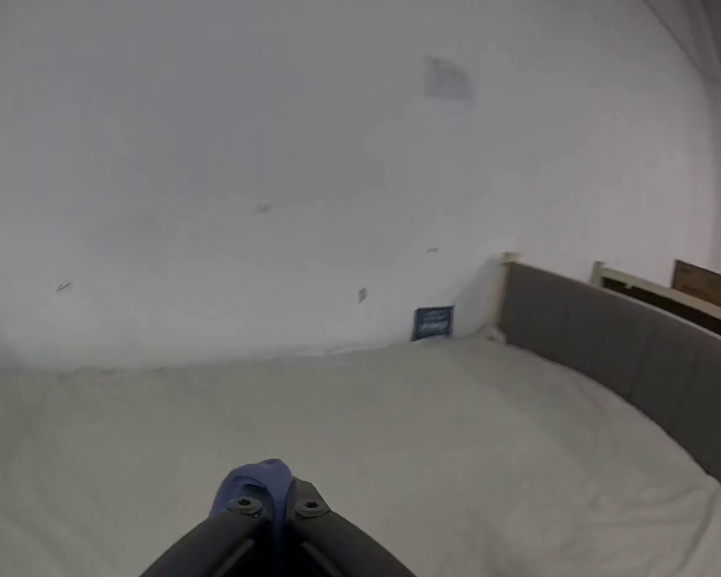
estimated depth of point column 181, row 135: 0.87 meters
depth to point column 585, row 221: 1.62 meters
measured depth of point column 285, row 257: 1.07 meters
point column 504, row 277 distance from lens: 1.34 meters
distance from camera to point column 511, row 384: 0.96 meters
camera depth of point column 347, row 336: 1.22 meters
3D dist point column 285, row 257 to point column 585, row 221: 1.56 meters
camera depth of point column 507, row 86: 1.27 meters
